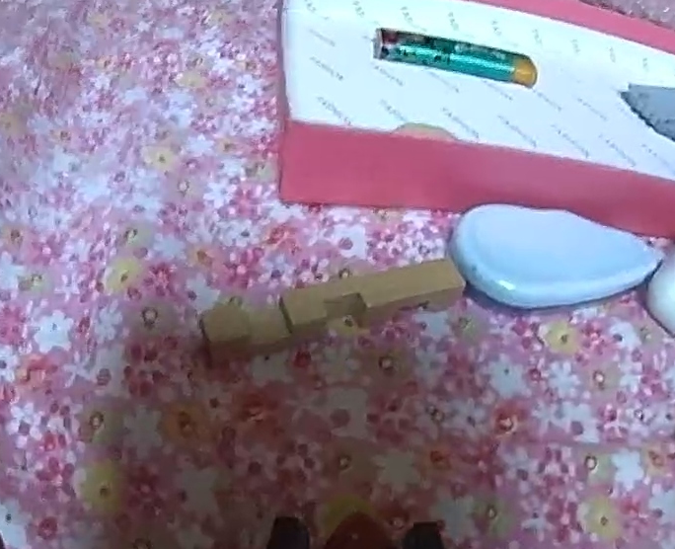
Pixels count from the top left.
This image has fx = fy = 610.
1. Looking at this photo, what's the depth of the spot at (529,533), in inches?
5.4 inches
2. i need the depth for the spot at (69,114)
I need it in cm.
23.5 centimetres
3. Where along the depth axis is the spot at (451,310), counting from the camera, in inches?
7.2 inches
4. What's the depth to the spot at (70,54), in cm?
25.7 centimetres
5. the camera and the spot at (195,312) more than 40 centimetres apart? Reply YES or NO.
NO
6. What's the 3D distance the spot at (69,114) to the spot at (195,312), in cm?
12.7 centimetres
